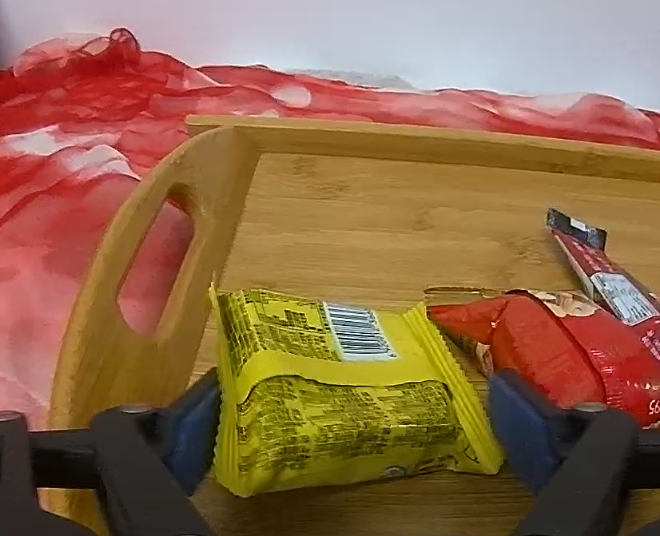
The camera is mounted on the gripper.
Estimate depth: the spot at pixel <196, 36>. 50.9 cm
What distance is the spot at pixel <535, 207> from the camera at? 28.4 cm
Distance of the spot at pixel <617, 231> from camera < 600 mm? Yes
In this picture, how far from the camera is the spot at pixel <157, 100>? 41.5 cm
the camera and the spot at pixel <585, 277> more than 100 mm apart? Yes
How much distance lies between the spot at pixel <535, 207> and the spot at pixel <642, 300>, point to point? 9.4 cm
